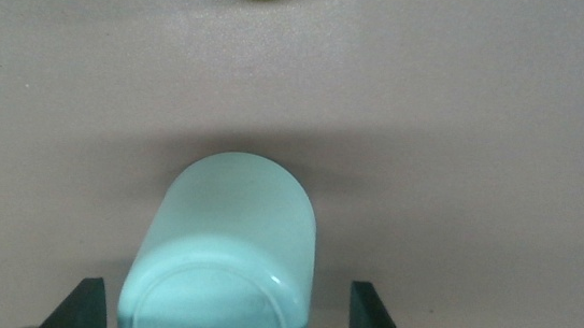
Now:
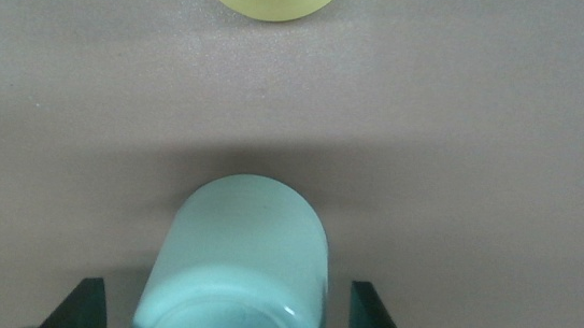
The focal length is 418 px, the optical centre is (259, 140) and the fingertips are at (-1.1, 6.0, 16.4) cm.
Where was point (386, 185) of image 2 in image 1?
[375, 165]
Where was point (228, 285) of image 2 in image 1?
[215, 253]
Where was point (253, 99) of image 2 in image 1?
[241, 78]
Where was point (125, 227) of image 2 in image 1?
[116, 208]
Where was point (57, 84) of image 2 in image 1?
[46, 64]
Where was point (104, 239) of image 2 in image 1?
[97, 222]
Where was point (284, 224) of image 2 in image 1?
[272, 199]
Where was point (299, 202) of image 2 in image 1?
[288, 179]
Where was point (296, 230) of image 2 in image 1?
[284, 206]
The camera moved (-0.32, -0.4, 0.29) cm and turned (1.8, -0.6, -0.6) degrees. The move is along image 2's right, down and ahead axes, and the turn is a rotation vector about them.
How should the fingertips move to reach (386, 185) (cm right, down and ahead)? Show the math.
Same point in image 1: (375, 165)
Lens distortion: small
Corrected for the turn = (375, 165) rotated by (-1.8, 0.6, 0.6) degrees = (380, 180)
Disparity in x = 380 - 386 = -6 px, too small to triangulate
Estimated depth ≈ 19.0 cm
Right of the camera = (x - centre x) * depth / focal length = (386 - 259) * 19.0 / 418 = 5.8 cm
Down from the camera = (y - centre y) * depth / focal length = (185 - 140) * 19.0 / 418 = 2.0 cm
From the fingertips = (right, down, depth) - fingertips = (5.8, 2.0, 19.0) - (-1.1, 6.0, 16.4) = (6.9, -4.0, 2.6) cm
If I closed now, would that point be between the fingertips? no
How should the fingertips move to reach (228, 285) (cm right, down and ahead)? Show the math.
Same point in image 1: (215, 253)
Lens distortion: small
Corrected for the turn = (215, 253) rotated by (-1.8, 0.6, 0.6) degrees = (218, 267)
Disparity in y = 267 - 285 = -18 px
Pixels from centre = 267 - 140 = 127 px
Depth = (focal length * move down - pixels from centre * move ahead) / disparity = (418 * (-0.4) - 127 * 0.29) / (-18) = (-167.2 - 36.83) / (-18) = -204.03 / (-18) = 11.3 cm
Right of the camera = (x - centre x) * depth / focal length = (228 - 259) * 11.3 / 418 = -0.8 cm
Down from the camera = (y - centre y) * depth / focal length = (285 - 140) * 11.3 / 418 = 3.9 cm
From the fingertips = (right, down, depth) - fingertips = (-0.8, 3.9, 11.3) - (-1.1, 6.0, 16.4) = (0.3, -2.1, -5.1) cm
If I closed now, would that point be between the fingertips? no
